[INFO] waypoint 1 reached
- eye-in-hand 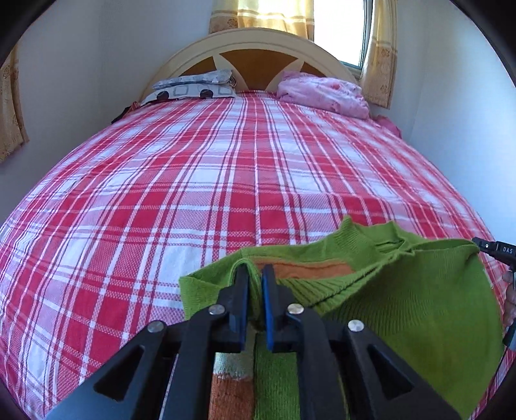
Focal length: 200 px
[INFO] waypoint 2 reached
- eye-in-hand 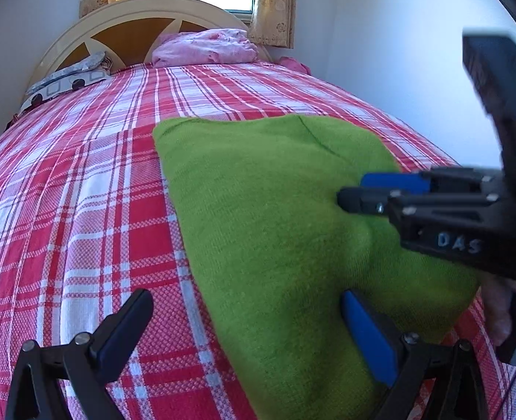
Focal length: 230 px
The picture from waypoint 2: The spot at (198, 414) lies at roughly 3 inches from the camera.
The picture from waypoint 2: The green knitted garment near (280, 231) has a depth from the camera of 5 inches.
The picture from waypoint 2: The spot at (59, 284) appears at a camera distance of 4 inches.
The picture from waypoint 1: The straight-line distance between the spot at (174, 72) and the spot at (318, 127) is 50 inches.
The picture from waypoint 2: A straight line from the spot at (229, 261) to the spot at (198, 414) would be 3 inches long.
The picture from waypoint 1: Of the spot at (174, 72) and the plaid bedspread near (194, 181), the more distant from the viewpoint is the spot at (174, 72).
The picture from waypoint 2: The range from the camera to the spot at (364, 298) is 4 inches.
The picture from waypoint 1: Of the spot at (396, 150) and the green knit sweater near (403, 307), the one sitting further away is the spot at (396, 150).
